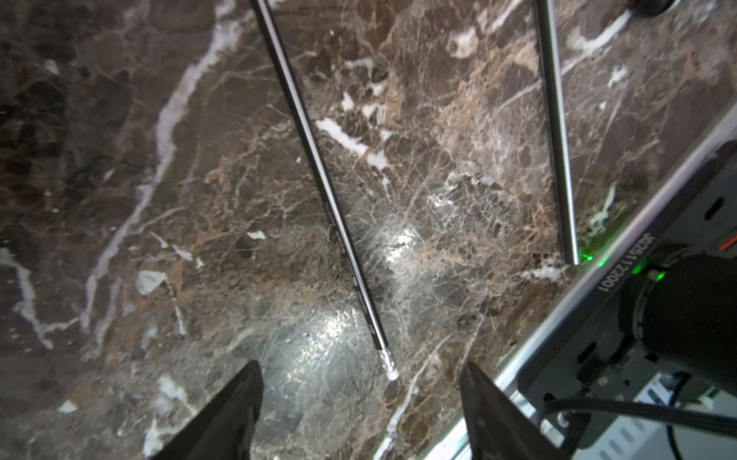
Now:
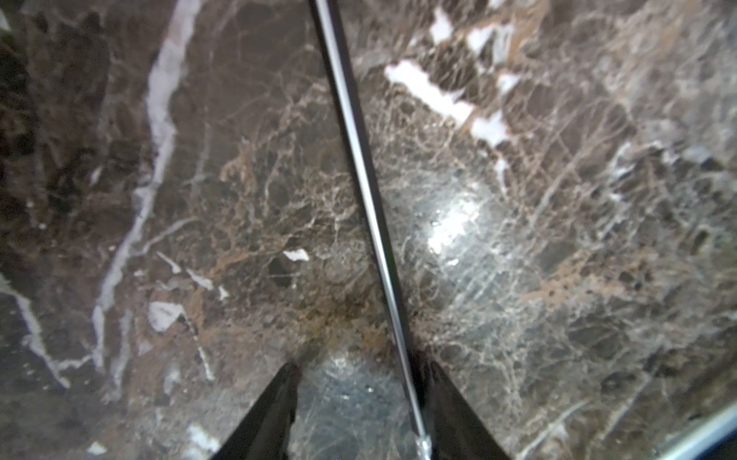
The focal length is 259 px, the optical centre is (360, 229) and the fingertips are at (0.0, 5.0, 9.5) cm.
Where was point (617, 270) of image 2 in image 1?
[456, 246]
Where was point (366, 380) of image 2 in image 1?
[303, 327]
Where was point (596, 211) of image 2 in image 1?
[441, 210]
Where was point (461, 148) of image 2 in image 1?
[362, 170]
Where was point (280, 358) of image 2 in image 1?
[240, 313]
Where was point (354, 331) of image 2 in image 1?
[295, 290]
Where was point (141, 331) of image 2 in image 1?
[127, 294]
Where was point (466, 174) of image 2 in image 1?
[365, 185]
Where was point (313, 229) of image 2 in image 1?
[268, 217]
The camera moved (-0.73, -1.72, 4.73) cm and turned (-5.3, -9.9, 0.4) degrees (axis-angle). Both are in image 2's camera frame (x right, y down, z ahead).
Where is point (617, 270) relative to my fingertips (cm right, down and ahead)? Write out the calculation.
In image 1: (456, 246)
Lens distortion: small
With the camera's turn undone = (456, 246) rotated by (5.3, 9.9, -0.4) degrees = (511, 221)
Parallax in x = 511 - 617 = -106 px
Pixels from centre = 511 - 360 = 151 px
Depth = (focal length * move right - pixels from centre * move ahead) / parallax = (259 * (-0.73) - 151 * 4.73) / (-106) = (-189.07 - 714.23) / (-106) = -903.3 / (-106) = 8.5 cm
Right of the camera = (x - centre x) * depth / focal length = (617 - 360) * 8.5 / 259 = 8.4 cm
Down from the camera = (y - centre y) * depth / focal length = (270 - 229) * 8.5 / 259 = 1.3 cm
From the fingertips = (right, down, depth) - fingertips = (8.4, 1.3, 8.5) - (0.0, 5.0, 9.5) = (8.4, -3.7, -1.0) cm
Between the fingers? no
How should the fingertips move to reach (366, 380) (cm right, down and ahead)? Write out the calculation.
In image 1: (303, 327)
Lens distortion: small
With the camera's turn undone = (303, 327) rotated by (5.3, 9.9, -0.4) degrees = (350, 299)
Parallax in y = 299 - 380 = -81 px
Pixels from centre = 299 - 229 = 70 px
Depth = (focal length * move down - pixels from centre * move ahead) / parallax = (259 * (-1.72) - 70 * 4.73) / (-81) = (-445.48 - 331.1) / (-81) = -776.58 / (-81) = 9.6 cm
Right of the camera: about 0.2 cm
Down from the camera: about 5.2 cm
From the fingertips = (right, down, depth) - fingertips = (0.2, 5.2, 9.6) - (0.0, 5.0, 9.5) = (0.2, 0.2, 0.1) cm
Between the fingers? yes
